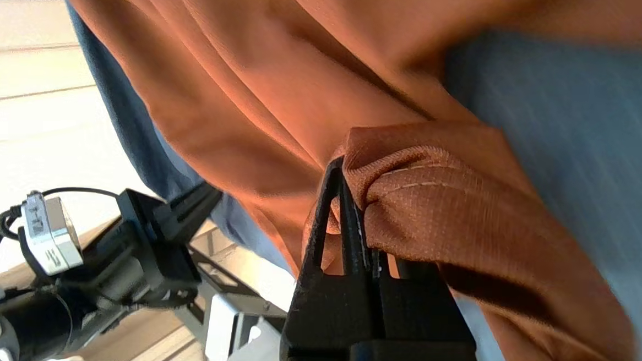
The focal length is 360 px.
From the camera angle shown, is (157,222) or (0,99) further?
(0,99)

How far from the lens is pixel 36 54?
0.907m

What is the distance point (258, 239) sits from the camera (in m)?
0.314

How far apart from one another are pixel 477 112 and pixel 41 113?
1.170 m

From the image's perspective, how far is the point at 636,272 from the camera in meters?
0.118

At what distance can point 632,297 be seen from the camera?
0.122 meters

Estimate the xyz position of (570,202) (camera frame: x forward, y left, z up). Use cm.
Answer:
(12.5, -9.0, -0.8)

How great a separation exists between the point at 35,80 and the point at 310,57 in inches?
43.14

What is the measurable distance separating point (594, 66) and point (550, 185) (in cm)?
4.3

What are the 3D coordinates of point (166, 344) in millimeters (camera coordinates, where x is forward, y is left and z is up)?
(1482, 648, -687)

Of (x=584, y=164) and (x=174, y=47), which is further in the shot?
(x=174, y=47)

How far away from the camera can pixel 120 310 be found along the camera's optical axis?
0.312 meters

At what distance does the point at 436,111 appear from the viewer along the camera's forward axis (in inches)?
4.89

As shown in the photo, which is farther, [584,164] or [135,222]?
[135,222]

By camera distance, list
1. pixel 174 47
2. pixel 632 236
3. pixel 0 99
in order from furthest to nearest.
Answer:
pixel 0 99 → pixel 174 47 → pixel 632 236

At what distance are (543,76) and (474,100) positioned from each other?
0.024 metres

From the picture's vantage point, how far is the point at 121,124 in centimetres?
37.3

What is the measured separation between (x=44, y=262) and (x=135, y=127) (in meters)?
0.171

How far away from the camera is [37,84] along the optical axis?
932 mm

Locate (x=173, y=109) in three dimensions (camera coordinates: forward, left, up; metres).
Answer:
(0.253, 0.105, 0.051)

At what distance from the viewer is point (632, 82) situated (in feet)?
0.331

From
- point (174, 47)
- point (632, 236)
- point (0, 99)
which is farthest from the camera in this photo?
point (0, 99)
